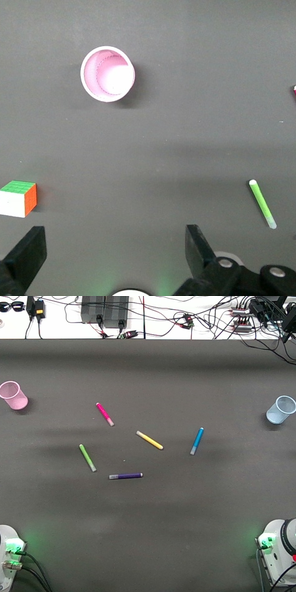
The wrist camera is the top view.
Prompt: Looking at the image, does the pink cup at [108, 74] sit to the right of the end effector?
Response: Nope.

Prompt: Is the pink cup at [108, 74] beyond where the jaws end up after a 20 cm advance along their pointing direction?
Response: Yep.

